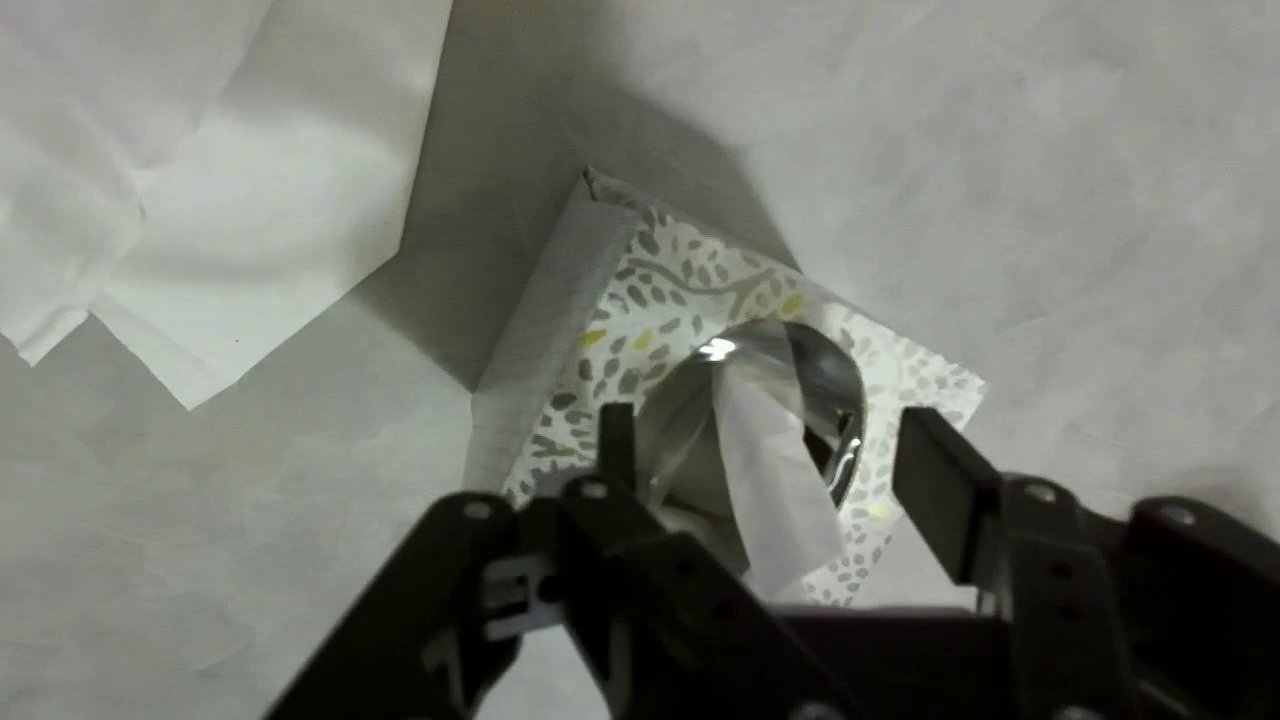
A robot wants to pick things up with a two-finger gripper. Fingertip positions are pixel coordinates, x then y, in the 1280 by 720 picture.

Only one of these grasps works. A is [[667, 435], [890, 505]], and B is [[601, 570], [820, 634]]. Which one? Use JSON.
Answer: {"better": "A", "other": "misses"}

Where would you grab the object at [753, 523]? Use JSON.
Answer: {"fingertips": [[707, 447], [856, 494]]}

